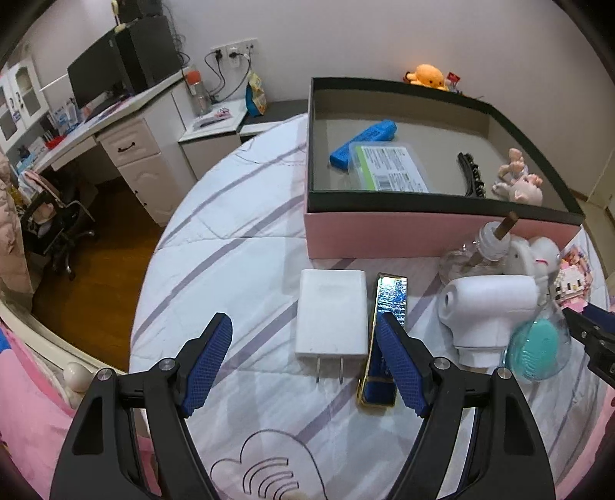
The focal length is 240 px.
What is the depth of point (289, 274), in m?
0.16
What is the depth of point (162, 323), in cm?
14.1
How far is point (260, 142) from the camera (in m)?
0.26
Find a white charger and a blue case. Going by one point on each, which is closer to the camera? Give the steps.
White charger: pixel (331, 313), depth ≈ 12.2 cm
Blue case: pixel (383, 130), depth ≈ 22.0 cm
Depths: 12.2 < 22.0
Closer to the camera: white charger
